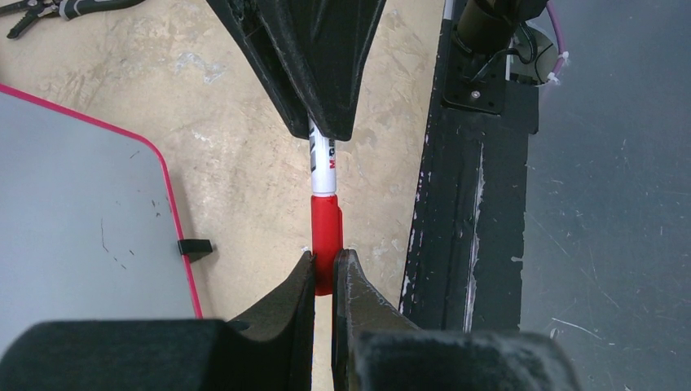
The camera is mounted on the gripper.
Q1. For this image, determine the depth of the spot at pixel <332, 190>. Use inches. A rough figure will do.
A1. Roughly 5 in from the viewpoint.

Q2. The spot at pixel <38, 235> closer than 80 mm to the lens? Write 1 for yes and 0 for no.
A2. 0

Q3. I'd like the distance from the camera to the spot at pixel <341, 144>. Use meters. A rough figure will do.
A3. Somewhere near 0.37 m.

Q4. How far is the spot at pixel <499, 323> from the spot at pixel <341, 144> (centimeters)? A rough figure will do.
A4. Somewhere around 23 cm.

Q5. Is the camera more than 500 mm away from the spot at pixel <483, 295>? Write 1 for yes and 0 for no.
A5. 0

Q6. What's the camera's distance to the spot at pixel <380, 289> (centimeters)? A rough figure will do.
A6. Close to 33 cm.

